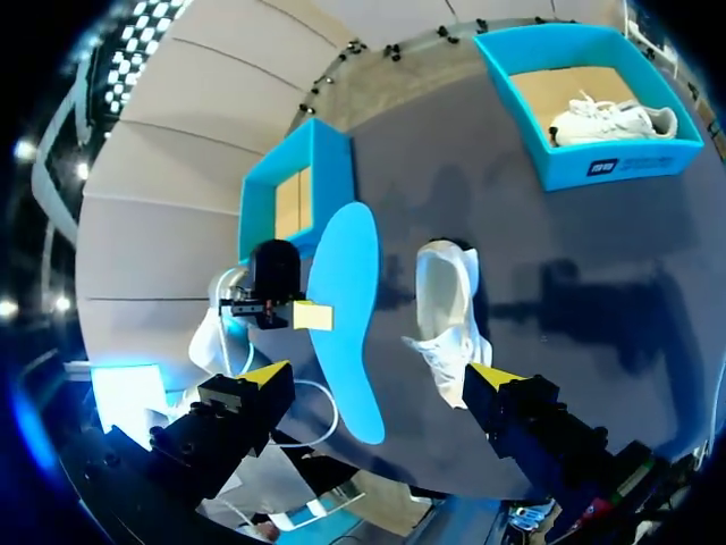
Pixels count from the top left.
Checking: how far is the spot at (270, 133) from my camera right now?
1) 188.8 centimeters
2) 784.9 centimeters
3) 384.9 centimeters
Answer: 1
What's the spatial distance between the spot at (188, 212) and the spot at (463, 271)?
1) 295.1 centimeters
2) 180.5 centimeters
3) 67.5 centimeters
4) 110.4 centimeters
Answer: 2
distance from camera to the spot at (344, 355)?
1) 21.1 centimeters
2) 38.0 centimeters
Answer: 1
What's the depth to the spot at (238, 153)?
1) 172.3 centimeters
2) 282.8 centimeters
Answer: 1
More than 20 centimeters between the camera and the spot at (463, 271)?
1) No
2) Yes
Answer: 2
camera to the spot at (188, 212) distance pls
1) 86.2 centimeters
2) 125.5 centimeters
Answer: 2
